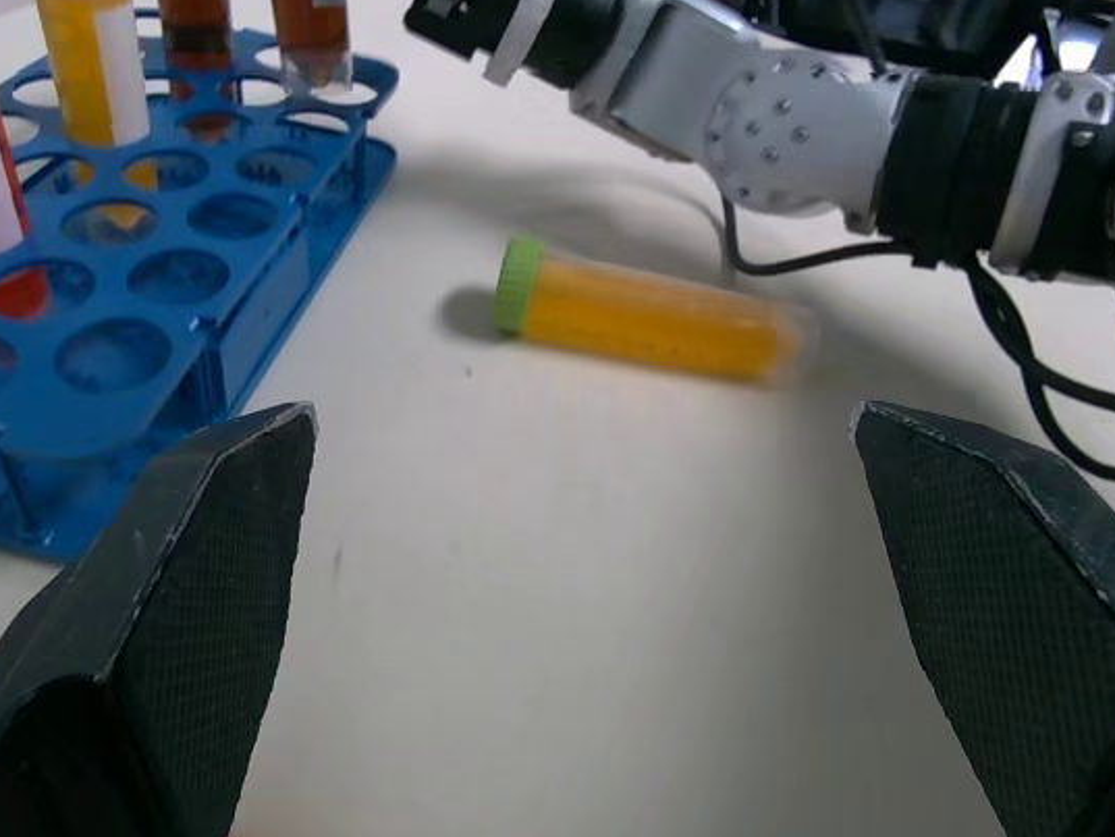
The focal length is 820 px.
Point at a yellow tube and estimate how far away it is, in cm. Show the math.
Location: (605, 310)
Edges: (500, 281), (799, 359)
Span in the image = sqrt((799 - 500)^2 + (359 - 281)^2) = 309 px
Real span: about 11.3 cm
Distance = focal length * real span / span in the image = 820 * 11.3 / 309 = 30.0 cm
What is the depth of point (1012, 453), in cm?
7.7
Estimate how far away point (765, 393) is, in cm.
29.0
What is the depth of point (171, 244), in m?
0.245
